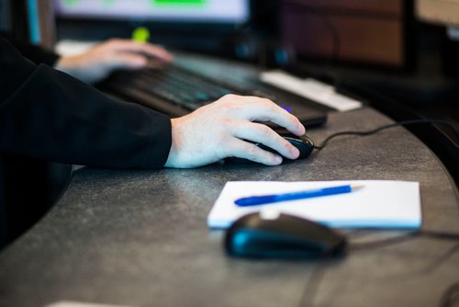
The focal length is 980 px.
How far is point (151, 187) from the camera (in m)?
1.104
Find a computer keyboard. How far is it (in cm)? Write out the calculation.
Location: (195, 92)
Endpoints: (102, 83), (326, 116)
Apparent size = √((326 - 102)² + (116 - 83)²) = 226 px
True size ≈ 33.5 cm
Distance = focal length · true size / apparent size = 980 · 33.5 / 226 = 145.3 cm
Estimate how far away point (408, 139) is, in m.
1.252
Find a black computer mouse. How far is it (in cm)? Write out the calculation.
Location: (282, 237)
Endpoints: (226, 233), (346, 241)
Apparent size = √((346 - 226)² + (241 - 233)²) = 120 px
True size ≈ 11.2 cm
Distance = focal length · true size / apparent size = 980 · 11.2 / 120 = 91.5 cm
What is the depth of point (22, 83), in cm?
114.5
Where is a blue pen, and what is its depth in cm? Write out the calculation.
Location: (295, 195)
Endpoints: (235, 202), (363, 187)
Apparent size = √((363 - 235)² + (202 - 187)²) = 129 px
True size ≈ 13.3 cm
Distance = focal length · true size / apparent size = 980 · 13.3 / 129 = 101.0 cm
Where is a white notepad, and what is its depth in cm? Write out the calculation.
Location: (329, 208)
Endpoints: (215, 202), (419, 204)
Apparent size = √((419 - 215)² + (204 - 202)²) = 204 px
True size ≈ 20.8 cm
Distance = focal length · true size / apparent size = 980 · 20.8 / 204 = 99.9 cm
